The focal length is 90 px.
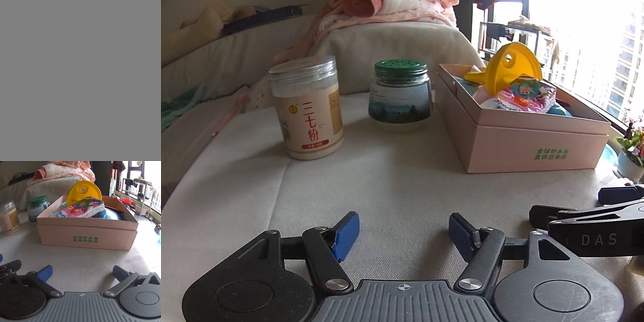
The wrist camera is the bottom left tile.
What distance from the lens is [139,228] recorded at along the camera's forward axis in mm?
1266

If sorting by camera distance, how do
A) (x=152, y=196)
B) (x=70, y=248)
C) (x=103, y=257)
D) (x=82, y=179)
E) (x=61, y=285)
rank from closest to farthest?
1. (x=61, y=285)
2. (x=103, y=257)
3. (x=70, y=248)
4. (x=82, y=179)
5. (x=152, y=196)

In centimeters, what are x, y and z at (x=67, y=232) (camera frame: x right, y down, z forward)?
(-2.5, -1.7, 17.1)

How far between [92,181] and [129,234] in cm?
57.2

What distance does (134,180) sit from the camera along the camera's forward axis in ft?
4.898

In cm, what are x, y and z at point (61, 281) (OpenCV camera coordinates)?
(-3.0, 6.3, 13.5)

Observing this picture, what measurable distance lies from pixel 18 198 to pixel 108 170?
100.7 cm

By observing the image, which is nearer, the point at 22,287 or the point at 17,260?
the point at 22,287

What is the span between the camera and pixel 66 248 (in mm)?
192

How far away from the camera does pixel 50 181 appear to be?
317 millimetres

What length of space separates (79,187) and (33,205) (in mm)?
141

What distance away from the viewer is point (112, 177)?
3.596 feet

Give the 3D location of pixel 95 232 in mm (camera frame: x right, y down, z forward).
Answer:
(27, -16, 164)

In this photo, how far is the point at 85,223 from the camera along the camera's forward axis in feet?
0.514

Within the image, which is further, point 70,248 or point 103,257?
point 70,248

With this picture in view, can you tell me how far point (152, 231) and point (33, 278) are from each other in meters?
1.722

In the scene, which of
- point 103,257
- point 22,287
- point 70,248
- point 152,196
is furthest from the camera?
point 152,196

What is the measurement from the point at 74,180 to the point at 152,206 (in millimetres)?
2141

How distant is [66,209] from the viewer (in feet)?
0.650

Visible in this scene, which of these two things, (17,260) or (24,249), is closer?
(17,260)

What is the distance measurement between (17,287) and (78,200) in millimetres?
224

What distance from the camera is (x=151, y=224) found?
1.408 meters

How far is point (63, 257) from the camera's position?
17.3 centimetres
